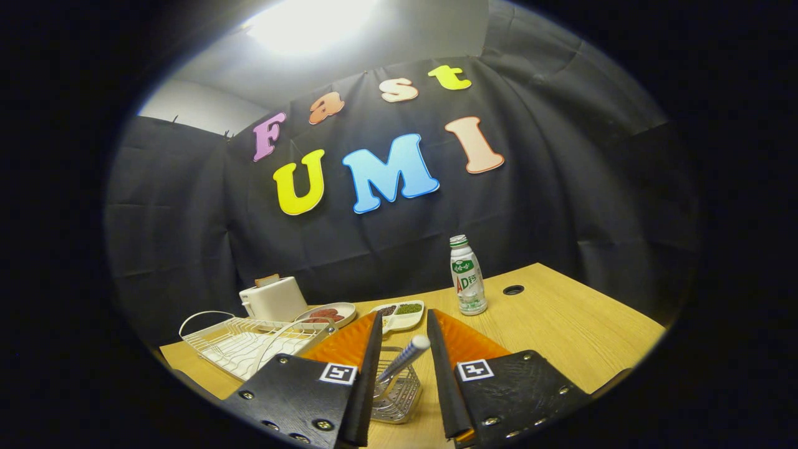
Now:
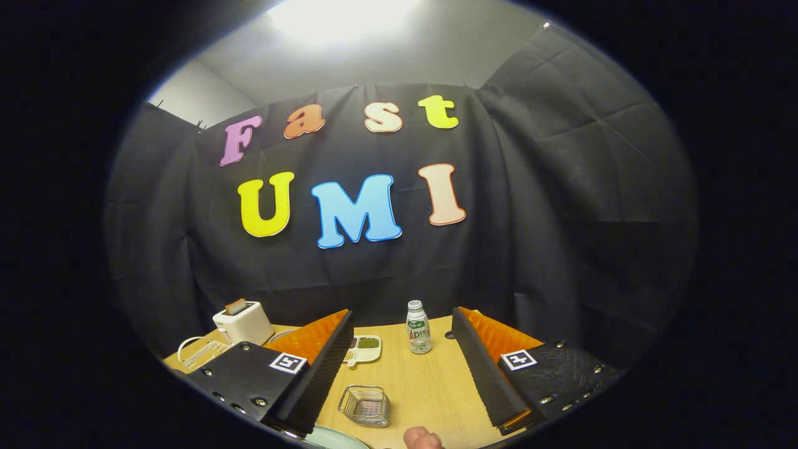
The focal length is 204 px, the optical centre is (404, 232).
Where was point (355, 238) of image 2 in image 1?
[391, 197]
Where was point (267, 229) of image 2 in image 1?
[303, 205]
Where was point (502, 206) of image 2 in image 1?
[539, 149]
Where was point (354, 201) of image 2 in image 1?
[385, 162]
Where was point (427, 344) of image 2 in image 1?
[481, 299]
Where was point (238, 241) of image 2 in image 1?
[276, 223]
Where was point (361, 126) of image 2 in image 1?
[379, 99]
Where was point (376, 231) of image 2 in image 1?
[412, 187]
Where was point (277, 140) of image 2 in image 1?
[304, 127]
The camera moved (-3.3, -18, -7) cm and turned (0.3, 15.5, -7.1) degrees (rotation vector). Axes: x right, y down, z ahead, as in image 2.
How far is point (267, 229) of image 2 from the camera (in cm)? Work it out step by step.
In image 1: (303, 205)
Lens distortion: too large to triangulate
Depth by eye: about 72.9 cm
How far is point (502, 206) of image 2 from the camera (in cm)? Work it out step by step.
In image 1: (539, 149)
Lens distortion: too large to triangulate
Depth by eye: about 79.9 cm
